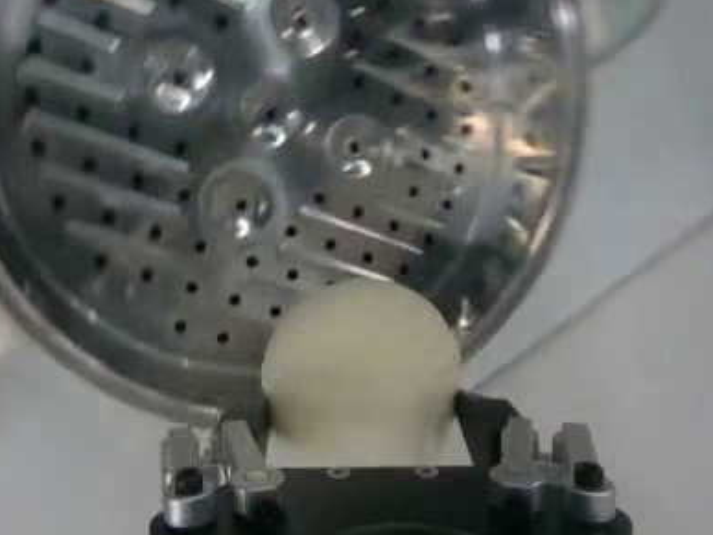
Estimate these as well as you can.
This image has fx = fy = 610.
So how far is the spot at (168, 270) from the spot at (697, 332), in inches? I get 16.6 in.
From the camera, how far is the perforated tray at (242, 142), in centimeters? 32.9 cm or so.
